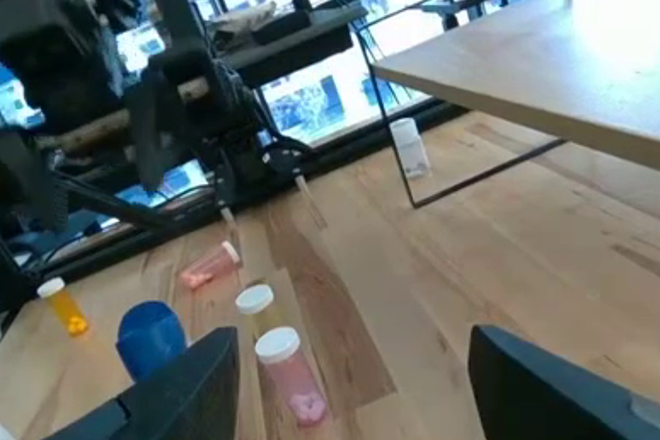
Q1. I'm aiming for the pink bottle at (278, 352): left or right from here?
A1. Left

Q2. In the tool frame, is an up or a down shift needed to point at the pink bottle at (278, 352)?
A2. Down

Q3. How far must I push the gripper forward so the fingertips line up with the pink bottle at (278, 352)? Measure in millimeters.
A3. 183 mm

